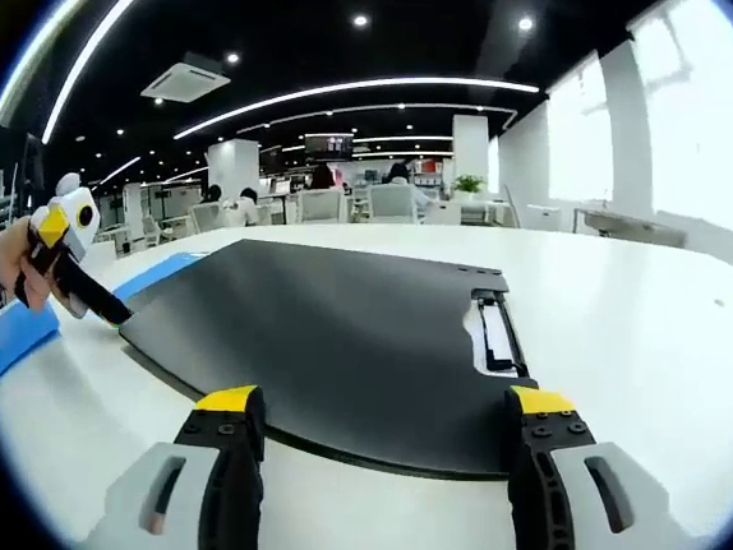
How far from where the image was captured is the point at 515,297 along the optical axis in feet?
0.862

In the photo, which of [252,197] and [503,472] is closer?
[503,472]

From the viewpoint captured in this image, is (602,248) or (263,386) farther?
(602,248)

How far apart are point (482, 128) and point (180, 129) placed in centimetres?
617.4

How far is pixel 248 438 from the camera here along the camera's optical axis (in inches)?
2.88

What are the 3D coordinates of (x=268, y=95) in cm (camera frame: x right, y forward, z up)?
(-166.2, 352.3, 294.3)

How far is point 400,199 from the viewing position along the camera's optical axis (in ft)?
8.038

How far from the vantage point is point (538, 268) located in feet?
1.186

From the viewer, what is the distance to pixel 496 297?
0.235 m

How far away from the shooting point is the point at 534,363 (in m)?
0.155

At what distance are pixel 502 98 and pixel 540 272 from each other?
17.231ft

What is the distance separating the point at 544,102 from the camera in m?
2.949

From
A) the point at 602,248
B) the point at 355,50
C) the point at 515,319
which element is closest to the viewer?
the point at 515,319

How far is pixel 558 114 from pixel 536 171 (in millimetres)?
1211

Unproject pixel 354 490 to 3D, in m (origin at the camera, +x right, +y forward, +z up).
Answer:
(-0.007, 0.085, -0.089)

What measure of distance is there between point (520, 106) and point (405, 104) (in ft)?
7.496

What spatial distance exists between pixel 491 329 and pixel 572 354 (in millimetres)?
72

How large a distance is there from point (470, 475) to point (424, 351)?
0.090m

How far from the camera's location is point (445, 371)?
0.146 m

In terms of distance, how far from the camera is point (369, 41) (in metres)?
2.350

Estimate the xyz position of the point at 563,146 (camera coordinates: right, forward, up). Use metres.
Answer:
(2.695, 2.679, 1.790)

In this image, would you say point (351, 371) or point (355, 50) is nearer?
point (351, 371)

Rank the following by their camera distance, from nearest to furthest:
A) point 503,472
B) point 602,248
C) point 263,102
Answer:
point 503,472, point 602,248, point 263,102
